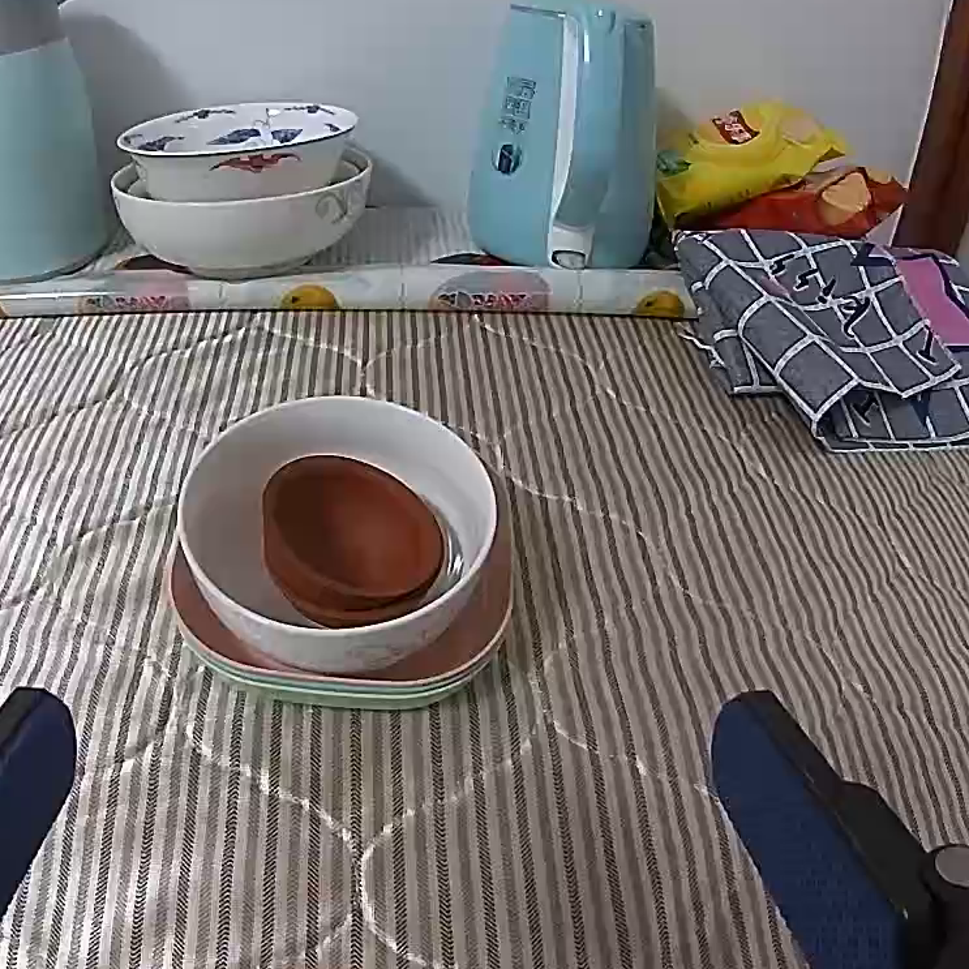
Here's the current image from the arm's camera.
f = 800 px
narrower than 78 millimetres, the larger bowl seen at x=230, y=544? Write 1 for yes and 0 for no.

0

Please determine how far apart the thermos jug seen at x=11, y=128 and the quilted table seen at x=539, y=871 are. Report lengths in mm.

568 millimetres

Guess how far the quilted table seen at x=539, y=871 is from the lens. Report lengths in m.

0.269 metres

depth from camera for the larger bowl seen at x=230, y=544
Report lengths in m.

0.307 metres

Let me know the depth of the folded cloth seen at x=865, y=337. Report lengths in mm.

491 millimetres

